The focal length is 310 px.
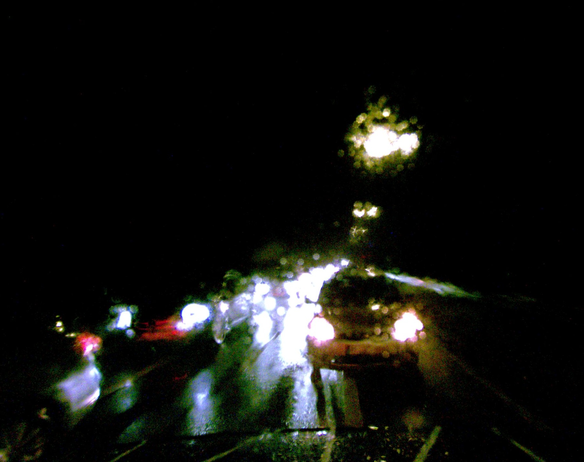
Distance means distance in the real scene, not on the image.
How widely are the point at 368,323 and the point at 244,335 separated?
4669 millimetres

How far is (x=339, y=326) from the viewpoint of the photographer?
168 inches

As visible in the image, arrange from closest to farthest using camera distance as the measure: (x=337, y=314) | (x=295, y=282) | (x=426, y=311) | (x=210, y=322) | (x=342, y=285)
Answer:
(x=337, y=314) < (x=342, y=285) < (x=210, y=322) < (x=426, y=311) < (x=295, y=282)

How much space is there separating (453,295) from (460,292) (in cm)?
27

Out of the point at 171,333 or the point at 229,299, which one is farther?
the point at 229,299

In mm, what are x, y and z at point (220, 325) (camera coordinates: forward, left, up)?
(6761, 1518, -2019)

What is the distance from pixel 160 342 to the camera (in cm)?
573

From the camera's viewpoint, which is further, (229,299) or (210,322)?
(229,299)

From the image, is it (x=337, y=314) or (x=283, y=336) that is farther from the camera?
(x=283, y=336)

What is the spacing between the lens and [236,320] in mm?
7675

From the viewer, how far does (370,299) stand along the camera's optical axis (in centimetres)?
590

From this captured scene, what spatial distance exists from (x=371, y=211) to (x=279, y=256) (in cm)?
4447

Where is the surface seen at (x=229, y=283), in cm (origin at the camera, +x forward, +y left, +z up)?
(800, 156, -132)

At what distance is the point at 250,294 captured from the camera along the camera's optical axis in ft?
29.6

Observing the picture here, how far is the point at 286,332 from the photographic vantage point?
8.00 m

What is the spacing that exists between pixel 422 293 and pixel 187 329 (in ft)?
33.9

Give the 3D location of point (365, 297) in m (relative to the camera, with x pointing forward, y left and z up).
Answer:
(5.94, -1.44, -1.28)

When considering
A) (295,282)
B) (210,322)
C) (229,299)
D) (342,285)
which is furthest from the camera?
(295,282)

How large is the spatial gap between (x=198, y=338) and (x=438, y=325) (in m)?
5.66

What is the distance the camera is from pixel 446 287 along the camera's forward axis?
976 centimetres

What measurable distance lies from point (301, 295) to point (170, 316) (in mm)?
8447

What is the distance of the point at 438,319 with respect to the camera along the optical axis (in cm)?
800

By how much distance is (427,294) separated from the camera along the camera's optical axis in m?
12.5
